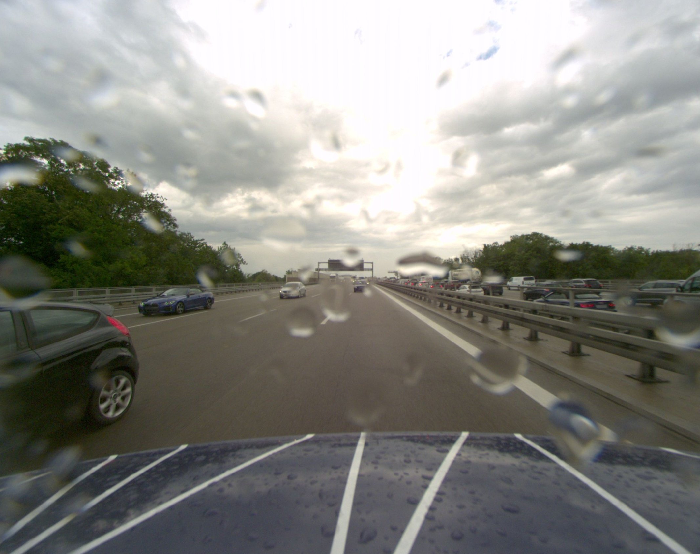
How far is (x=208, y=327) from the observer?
1151cm

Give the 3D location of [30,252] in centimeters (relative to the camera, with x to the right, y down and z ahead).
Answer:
(-2993, -221, 2985)

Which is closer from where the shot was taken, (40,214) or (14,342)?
(14,342)

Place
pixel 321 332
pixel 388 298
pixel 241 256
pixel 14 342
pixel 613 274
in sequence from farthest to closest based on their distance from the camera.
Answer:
1. pixel 613 274
2. pixel 241 256
3. pixel 388 298
4. pixel 321 332
5. pixel 14 342

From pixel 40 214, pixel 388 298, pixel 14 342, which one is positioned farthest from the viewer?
pixel 40 214

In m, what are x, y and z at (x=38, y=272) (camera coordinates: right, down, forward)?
(-27.83, -0.38, 28.44)

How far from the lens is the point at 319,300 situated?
24.2 m

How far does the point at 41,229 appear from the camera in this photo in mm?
30360

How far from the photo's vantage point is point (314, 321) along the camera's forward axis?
12.0 metres

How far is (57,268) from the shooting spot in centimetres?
2863

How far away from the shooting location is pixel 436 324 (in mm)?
10321

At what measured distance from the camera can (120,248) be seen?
31.2 m

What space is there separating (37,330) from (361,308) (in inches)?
565

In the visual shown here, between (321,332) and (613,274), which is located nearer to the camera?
(321,332)

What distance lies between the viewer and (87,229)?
98.3 feet

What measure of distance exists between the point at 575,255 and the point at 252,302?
73.0m

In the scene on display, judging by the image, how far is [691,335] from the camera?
10.1m

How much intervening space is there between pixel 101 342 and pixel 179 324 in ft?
33.8

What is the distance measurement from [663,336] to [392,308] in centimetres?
1079

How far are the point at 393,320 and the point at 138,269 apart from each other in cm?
3130

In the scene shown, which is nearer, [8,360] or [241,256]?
[8,360]

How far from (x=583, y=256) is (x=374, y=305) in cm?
6253

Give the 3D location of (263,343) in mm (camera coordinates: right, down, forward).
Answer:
(-2328, 1823, 8282)
